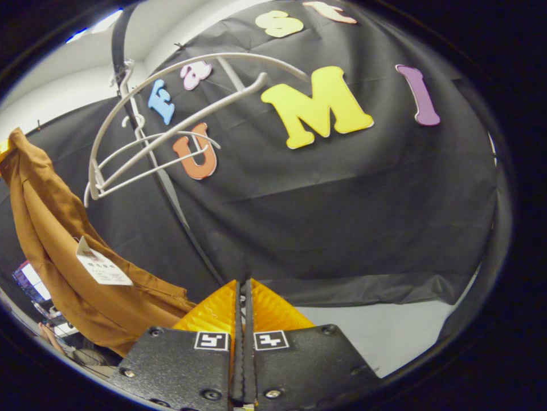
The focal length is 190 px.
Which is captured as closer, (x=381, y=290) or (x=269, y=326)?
(x=269, y=326)

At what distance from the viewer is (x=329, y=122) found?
1.876 feet

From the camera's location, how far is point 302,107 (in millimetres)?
580

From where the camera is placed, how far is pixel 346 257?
0.80 m

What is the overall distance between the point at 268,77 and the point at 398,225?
0.86 metres

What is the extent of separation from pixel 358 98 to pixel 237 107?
49.7cm

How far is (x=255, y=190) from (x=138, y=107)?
114.8cm

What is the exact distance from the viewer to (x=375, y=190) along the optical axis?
621 millimetres

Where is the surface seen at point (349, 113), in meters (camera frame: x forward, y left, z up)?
(0.531, -0.283, 0.359)

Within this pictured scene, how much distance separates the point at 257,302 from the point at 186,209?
1.08 meters

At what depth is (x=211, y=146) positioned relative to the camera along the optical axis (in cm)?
80.0

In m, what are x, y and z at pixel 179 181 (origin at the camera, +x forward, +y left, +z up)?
(0.986, 0.560, 0.166)

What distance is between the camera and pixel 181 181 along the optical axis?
3.202ft

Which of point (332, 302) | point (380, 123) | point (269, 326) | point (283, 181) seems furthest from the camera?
point (332, 302)

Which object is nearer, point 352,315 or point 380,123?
point 380,123

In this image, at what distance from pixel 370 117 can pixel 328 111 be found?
15.4 centimetres

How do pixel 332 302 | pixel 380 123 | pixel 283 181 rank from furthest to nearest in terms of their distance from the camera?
pixel 332 302 > pixel 283 181 > pixel 380 123

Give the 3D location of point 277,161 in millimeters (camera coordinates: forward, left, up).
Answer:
(711, -21, 196)

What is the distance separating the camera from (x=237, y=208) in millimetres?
875

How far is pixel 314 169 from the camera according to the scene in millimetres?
667

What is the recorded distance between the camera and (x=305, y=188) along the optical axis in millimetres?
708

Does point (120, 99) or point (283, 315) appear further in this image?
point (120, 99)

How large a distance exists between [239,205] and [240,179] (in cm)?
14.7
